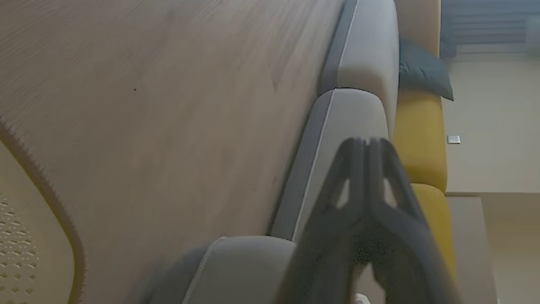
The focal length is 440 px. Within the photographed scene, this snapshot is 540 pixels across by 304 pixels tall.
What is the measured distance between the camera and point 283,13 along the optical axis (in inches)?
64.37

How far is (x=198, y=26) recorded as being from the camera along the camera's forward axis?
3.458 ft

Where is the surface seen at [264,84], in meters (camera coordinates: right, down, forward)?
(-0.020, -0.218, 1.455)

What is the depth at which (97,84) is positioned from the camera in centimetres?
76.7

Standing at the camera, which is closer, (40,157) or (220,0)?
(40,157)

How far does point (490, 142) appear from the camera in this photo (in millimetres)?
2743

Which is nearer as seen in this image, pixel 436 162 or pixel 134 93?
pixel 134 93

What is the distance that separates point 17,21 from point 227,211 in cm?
71.2

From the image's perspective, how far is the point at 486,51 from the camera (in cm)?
358.3

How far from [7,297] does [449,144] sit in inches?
106.15

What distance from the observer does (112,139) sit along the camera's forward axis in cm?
80.7

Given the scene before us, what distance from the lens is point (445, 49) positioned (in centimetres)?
362.7

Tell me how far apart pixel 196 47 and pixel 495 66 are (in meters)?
3.160

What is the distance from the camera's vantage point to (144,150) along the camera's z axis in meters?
0.892

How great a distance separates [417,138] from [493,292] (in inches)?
34.53

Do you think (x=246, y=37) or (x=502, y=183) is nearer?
(x=246, y=37)

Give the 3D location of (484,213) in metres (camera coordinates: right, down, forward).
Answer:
(1.290, 0.394, 2.536)

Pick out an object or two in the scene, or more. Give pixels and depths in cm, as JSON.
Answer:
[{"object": "yellow sofa backrest", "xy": [422, 137], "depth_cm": 238.7}]
